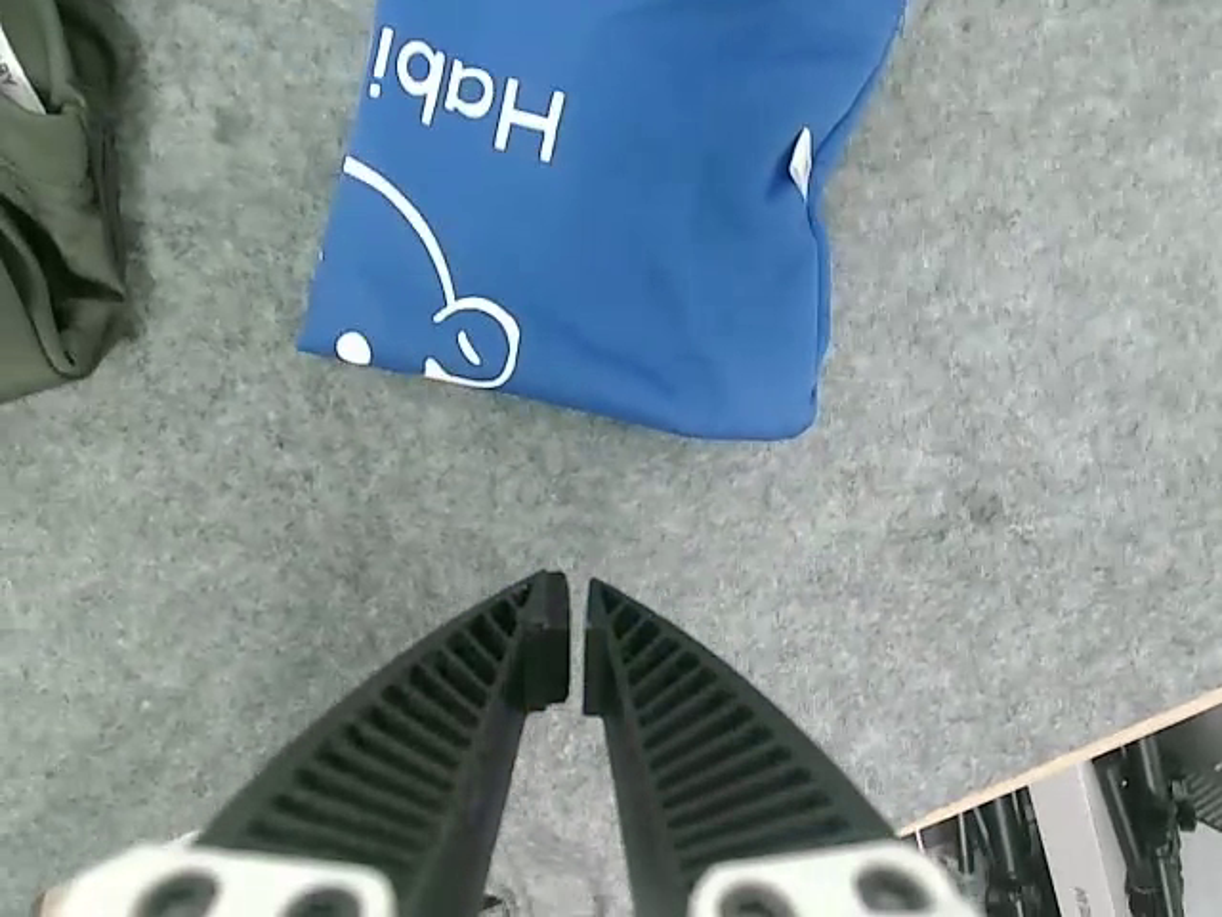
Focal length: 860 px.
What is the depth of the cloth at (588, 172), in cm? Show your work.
Actual size ≈ 13.7 cm
Opposite edges: (355, 123), (822, 223)
Size in pixels = sqrt((822 - 355)^2 + (223 - 123)^2) = 478 px
Depth = focal length * actual size / size in pixels = 860 * 13.7 / 478 = 24.6 cm
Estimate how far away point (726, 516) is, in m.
0.290
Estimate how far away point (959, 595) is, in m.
0.309
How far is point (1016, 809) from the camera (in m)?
1.140
